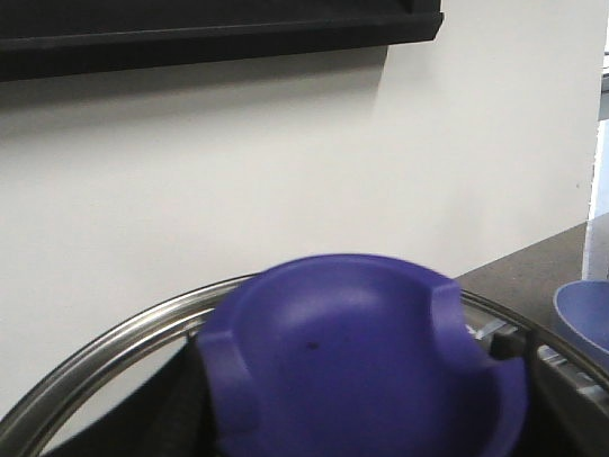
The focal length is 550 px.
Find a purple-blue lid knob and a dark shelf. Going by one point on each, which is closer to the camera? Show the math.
Purple-blue lid knob: pixel (361, 359), depth ≈ 11.0 cm
Dark shelf: pixel (215, 8), depth ≈ 38.3 cm
Depths: 11.0 < 38.3
Closer to the camera: purple-blue lid knob
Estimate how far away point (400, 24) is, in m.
0.46
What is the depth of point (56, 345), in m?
0.43
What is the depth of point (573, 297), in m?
0.54
